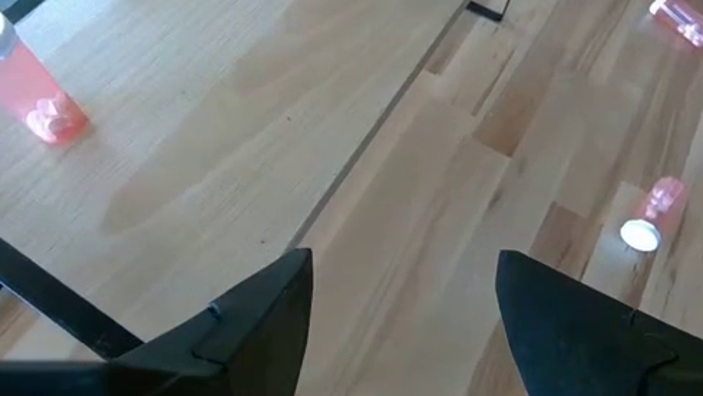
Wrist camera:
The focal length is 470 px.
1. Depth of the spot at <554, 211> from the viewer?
36.3 cm
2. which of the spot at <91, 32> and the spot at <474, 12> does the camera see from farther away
The spot at <474, 12>
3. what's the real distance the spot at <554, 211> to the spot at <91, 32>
33.5 cm
